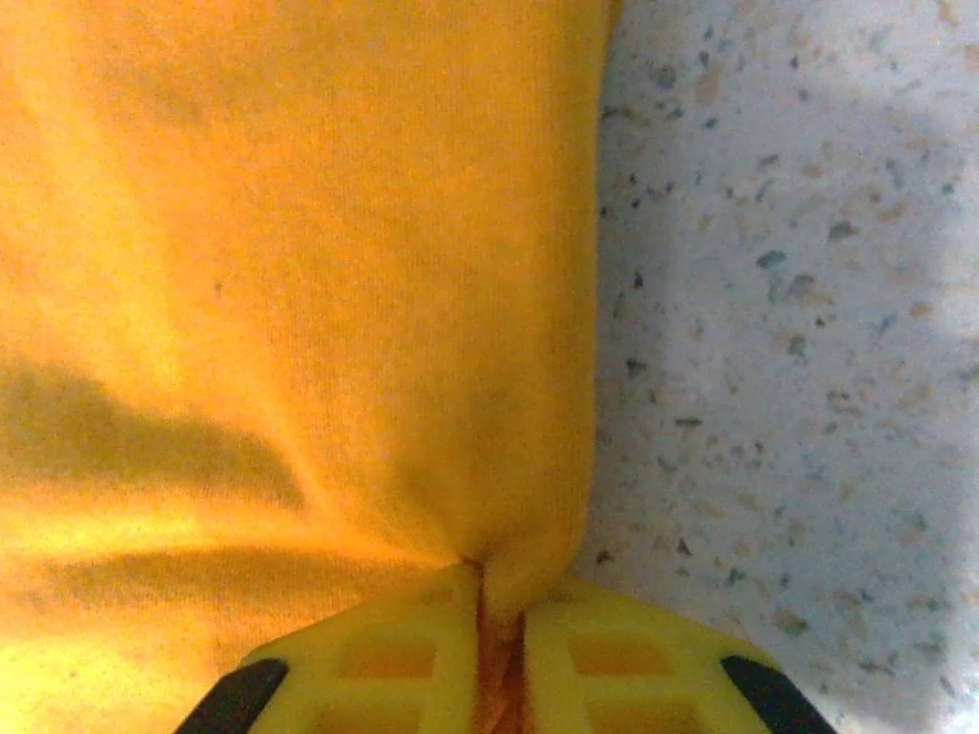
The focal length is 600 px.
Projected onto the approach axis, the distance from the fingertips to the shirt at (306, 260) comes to 24 millimeters.
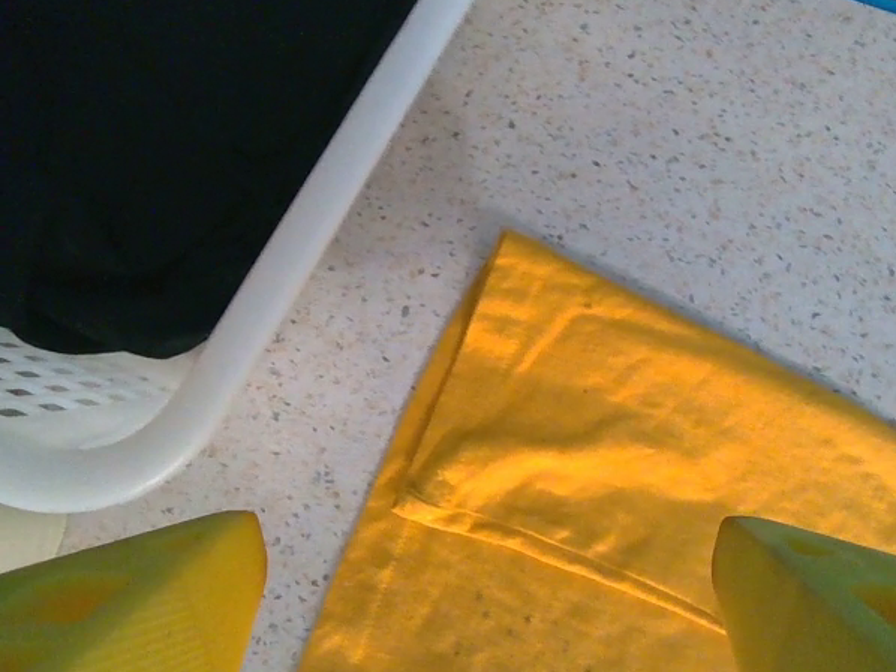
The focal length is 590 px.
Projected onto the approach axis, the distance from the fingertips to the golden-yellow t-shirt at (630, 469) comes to 121 millimeters.
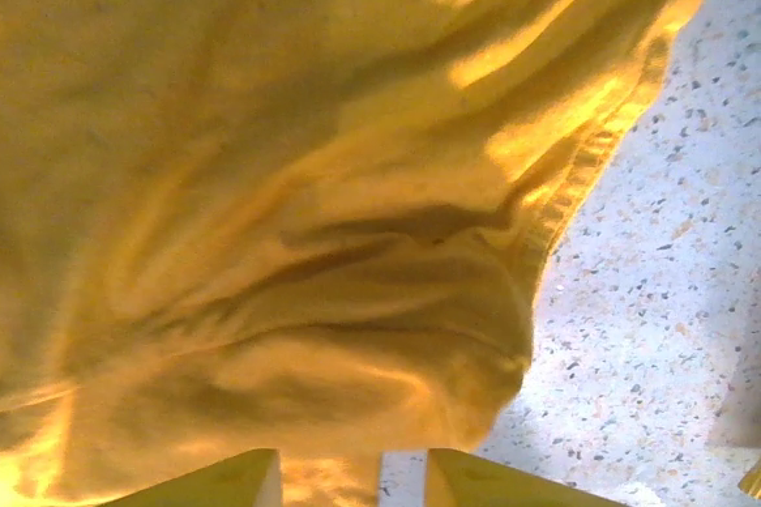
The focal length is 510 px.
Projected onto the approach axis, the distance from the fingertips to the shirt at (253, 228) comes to 87 millimeters.
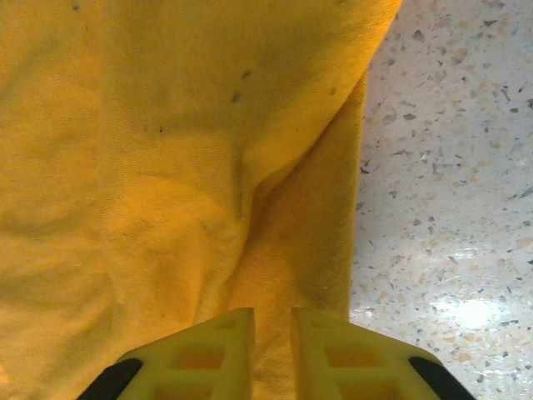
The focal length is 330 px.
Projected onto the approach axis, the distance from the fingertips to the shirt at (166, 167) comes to 37 millimeters.
